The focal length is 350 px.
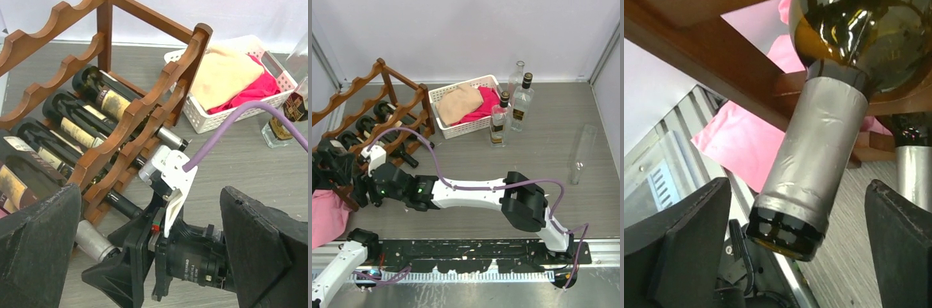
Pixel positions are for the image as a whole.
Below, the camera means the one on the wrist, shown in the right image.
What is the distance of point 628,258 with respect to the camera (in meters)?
0.069

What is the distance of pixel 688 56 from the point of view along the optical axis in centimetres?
14.5

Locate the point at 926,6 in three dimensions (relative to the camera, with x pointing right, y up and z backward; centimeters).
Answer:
(6.0, 5.9, -13.2)

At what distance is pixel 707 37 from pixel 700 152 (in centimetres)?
29.8

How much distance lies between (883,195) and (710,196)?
6.1 centimetres

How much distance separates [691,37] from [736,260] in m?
0.265

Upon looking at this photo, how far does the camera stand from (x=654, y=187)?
468 mm

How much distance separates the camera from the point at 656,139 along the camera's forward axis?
1.619 feet

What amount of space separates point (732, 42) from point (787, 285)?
9.38 inches

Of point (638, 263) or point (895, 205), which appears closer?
point (638, 263)

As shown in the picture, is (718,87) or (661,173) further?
(661,173)

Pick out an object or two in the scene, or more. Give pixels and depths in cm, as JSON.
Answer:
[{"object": "wine bottle", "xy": [871, 17], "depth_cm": 13.0}]

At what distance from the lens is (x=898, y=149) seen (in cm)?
25.7

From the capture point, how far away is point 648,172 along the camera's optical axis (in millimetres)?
481

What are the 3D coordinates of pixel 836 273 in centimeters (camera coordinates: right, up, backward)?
(5.3, -10.7, -30.8)

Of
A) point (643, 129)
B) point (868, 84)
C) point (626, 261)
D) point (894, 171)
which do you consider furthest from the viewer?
point (643, 129)

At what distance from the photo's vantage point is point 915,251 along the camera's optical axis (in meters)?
0.083

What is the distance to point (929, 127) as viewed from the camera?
0.246 m
